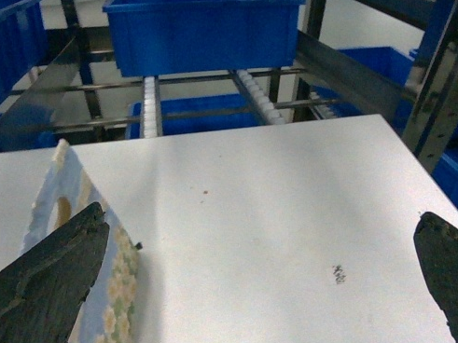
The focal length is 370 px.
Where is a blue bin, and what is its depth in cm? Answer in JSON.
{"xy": [259, 42], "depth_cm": 90.3}
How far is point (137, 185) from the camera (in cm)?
44.0
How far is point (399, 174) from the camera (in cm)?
45.8
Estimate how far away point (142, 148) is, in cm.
49.5
